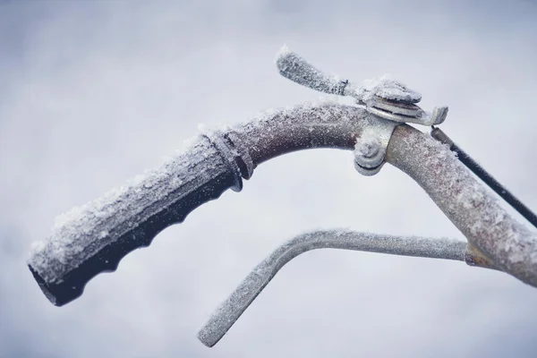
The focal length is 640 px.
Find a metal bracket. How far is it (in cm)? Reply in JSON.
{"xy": [373, 145], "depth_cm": 33.3}
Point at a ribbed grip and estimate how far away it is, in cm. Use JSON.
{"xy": [127, 219], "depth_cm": 30.5}
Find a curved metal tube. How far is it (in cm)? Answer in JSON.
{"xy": [321, 242], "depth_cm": 38.2}
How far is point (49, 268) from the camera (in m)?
0.293
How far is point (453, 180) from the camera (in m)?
0.313
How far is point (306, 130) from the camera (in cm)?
34.4
